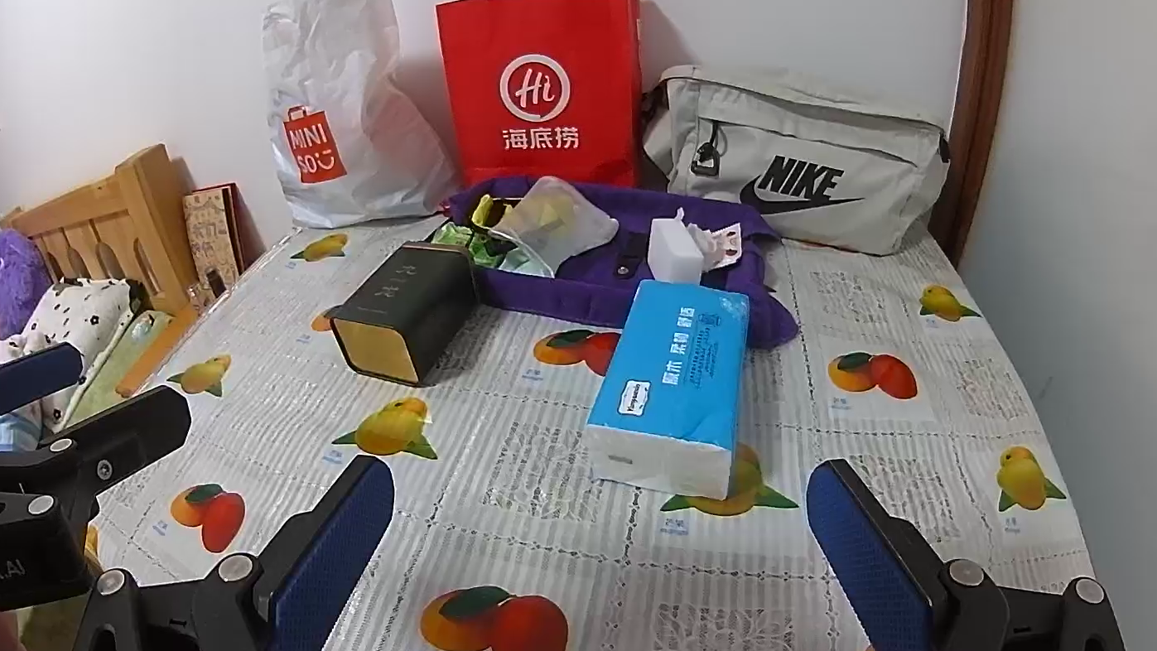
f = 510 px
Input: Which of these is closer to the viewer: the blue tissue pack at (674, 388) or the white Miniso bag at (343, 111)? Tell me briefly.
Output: The blue tissue pack, by the look of it.
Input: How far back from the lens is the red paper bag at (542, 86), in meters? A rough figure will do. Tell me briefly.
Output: Depth: 0.56 metres.
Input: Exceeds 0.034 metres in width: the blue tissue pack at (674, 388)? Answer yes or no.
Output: yes
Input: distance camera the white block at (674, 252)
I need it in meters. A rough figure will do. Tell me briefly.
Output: About 0.44 metres.
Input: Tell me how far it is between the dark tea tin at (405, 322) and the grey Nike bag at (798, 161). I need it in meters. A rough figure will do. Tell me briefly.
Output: Around 0.43 metres.
